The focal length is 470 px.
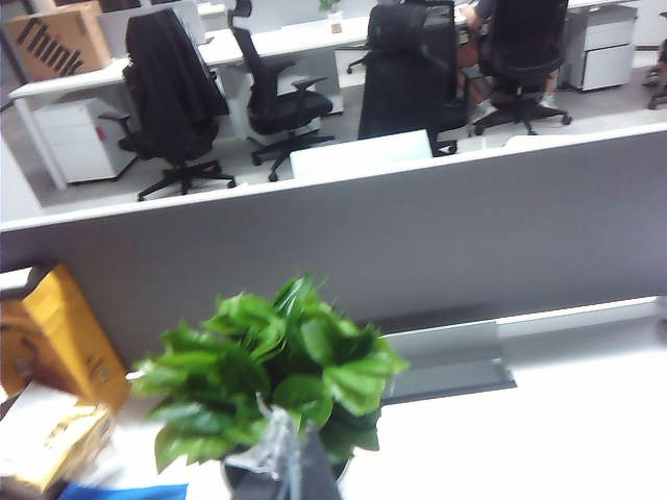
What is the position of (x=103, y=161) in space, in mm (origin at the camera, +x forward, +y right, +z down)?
(3644, -1828, -684)

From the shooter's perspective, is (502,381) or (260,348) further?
(502,381)

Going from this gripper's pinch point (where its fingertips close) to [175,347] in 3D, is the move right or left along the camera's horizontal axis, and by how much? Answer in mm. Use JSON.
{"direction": "left", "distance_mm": 157}

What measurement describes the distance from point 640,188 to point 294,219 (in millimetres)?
519

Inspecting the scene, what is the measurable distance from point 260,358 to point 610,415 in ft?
1.766

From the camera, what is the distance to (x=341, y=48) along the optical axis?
3.392 m

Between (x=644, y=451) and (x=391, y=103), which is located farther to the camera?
(x=391, y=103)

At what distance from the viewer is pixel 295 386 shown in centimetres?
42.0

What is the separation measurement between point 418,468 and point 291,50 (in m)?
3.144

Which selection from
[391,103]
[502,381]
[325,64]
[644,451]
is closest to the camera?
[644,451]

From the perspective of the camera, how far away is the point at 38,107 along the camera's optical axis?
3.603 metres

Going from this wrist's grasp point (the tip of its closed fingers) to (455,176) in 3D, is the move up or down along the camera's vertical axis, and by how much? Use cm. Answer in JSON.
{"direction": "up", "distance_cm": 14.5}

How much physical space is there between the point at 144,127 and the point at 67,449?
2.545 metres

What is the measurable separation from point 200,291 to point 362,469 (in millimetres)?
363

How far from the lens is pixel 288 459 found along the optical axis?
88 mm

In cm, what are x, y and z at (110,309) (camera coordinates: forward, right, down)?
(76.7, -37.3, 9.5)

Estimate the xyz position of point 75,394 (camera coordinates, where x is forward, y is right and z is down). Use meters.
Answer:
(0.738, -0.414, 0.222)

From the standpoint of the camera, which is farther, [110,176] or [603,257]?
[110,176]

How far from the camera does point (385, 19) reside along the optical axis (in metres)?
1.674

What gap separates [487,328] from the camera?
0.797 metres

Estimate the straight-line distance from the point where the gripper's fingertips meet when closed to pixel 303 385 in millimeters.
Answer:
335

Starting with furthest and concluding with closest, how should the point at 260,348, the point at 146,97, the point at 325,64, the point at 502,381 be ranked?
the point at 325,64 > the point at 146,97 > the point at 502,381 > the point at 260,348

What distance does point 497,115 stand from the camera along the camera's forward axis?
11.759 ft

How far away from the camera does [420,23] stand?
1551 mm

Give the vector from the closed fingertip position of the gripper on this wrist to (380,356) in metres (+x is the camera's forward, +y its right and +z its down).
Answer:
(0.353, 0.046, 0.062)

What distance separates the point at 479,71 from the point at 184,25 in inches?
80.09

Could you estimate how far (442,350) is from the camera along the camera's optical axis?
81.3cm
